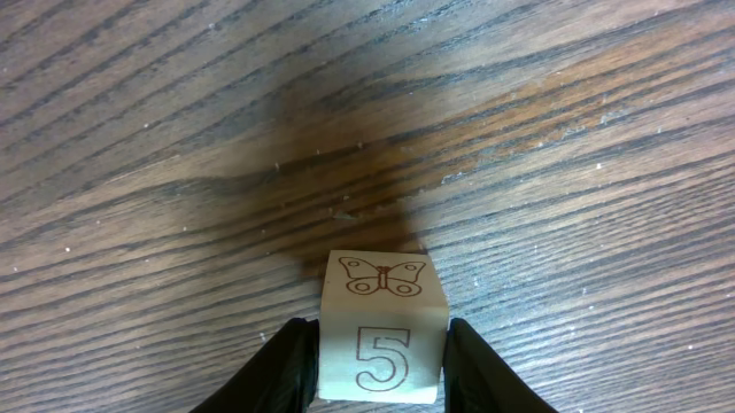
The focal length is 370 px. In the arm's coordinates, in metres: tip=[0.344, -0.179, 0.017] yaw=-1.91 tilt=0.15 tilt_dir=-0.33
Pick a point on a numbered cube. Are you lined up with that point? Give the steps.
Numbered cube: pixel (384, 319)
Going straight down, the gripper lands at: (365, 339)
Error right in the image ≈ 0.004 m
Error up in the image ≈ 0.010 m
Image right, in the arm's axes = (cos(yaw), sin(yaw)) = (cos(-1.91), sin(-1.91)) = (-0.333, -0.943)
Image up, in the arm's axes = (-sin(yaw), cos(yaw)) = (0.943, -0.333)
Move = error right · image right + error up · image up = 0.004 · (-0.333, -0.943) + 0.010 · (0.943, -0.333) = (0.008, -0.007) m
Goal = tip + move = (0.344, -0.179) + (0.008, -0.007) = (0.352, -0.186) m
Distance to move = √(0.008² + (-0.007)²) = 0.011 m
Lined up (within 0.02 m)? 0.011 < 0.02, so yes
